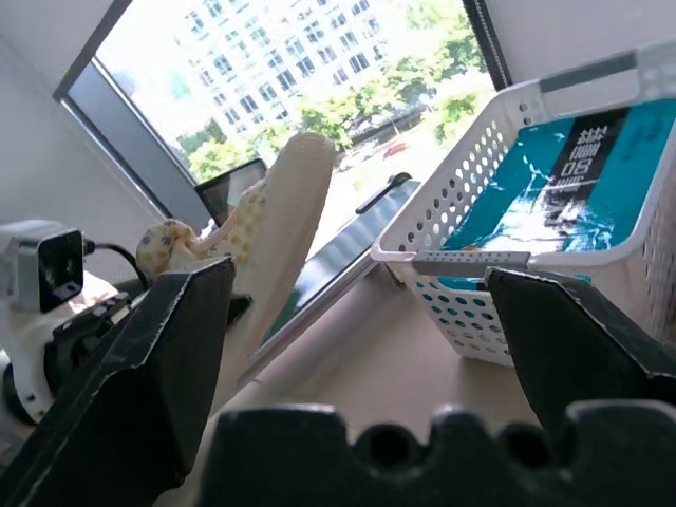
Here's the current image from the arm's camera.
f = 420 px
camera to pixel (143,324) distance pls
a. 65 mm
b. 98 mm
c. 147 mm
a
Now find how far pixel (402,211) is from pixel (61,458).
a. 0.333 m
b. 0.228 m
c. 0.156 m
a
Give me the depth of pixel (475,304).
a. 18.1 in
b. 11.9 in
b
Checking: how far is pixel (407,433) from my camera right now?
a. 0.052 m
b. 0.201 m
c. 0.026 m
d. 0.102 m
a
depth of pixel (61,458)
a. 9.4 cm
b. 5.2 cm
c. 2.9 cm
b
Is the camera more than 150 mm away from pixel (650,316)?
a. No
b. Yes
b
